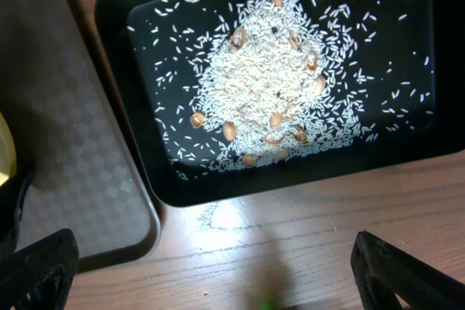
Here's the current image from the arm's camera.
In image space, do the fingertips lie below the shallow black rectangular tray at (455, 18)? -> yes
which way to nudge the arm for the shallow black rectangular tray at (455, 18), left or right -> right
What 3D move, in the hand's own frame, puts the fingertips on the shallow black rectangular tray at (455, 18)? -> right by 184 mm, up by 77 mm, forward by 163 mm
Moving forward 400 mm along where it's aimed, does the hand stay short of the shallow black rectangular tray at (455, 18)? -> no
